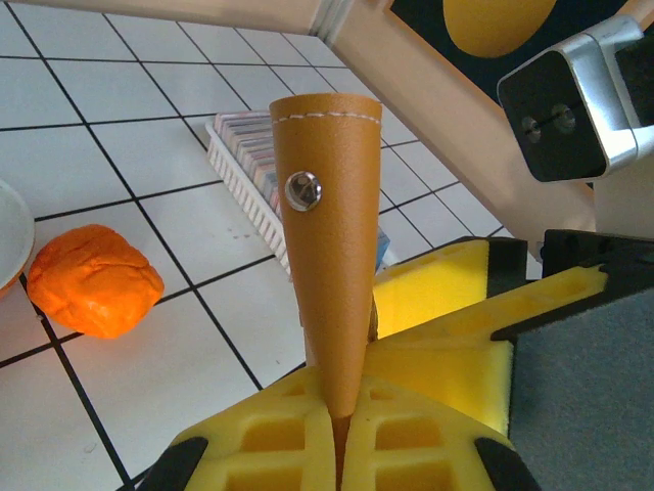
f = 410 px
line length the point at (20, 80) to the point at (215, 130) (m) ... 0.184
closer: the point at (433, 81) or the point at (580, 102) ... point at (580, 102)
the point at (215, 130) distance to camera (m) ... 0.393
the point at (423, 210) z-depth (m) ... 0.557
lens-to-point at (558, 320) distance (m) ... 0.080
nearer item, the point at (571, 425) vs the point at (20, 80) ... point at (571, 425)
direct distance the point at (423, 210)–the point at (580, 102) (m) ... 0.440
